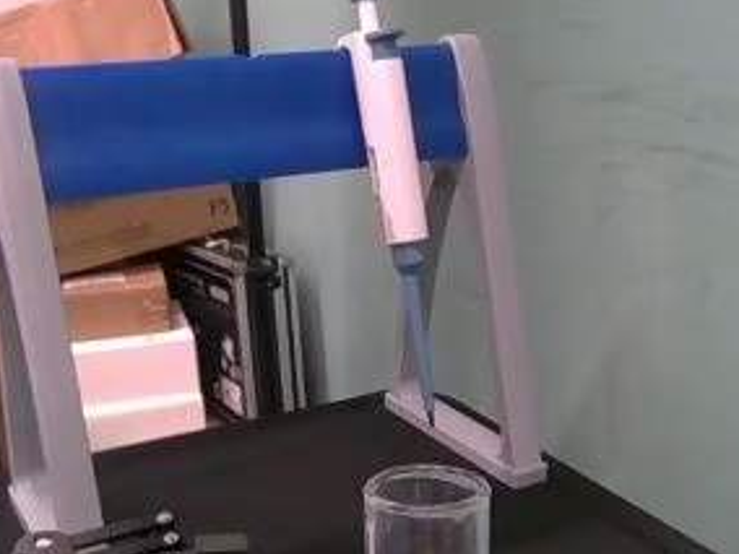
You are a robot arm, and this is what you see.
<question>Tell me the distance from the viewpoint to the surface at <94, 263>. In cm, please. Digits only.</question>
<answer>178</answer>
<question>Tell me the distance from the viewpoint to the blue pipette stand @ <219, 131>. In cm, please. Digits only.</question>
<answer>56</answer>
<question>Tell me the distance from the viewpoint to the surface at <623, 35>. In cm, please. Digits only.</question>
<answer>97</answer>
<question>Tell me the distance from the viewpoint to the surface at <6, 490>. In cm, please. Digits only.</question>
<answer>66</answer>
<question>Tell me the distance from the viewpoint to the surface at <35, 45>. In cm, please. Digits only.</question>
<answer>166</answer>
